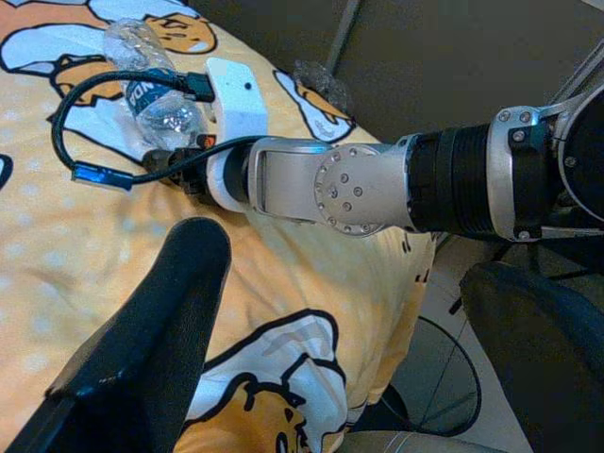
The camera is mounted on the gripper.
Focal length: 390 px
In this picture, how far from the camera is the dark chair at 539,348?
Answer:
About 78 mm
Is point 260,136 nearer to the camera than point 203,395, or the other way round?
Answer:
Point 203,395
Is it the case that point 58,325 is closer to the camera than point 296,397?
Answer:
Yes
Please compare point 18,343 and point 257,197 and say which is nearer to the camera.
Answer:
Point 18,343
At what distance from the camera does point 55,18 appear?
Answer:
About 465 mm
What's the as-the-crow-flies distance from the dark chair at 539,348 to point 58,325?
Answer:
About 253 mm
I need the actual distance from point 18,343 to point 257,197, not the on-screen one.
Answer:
About 166 mm
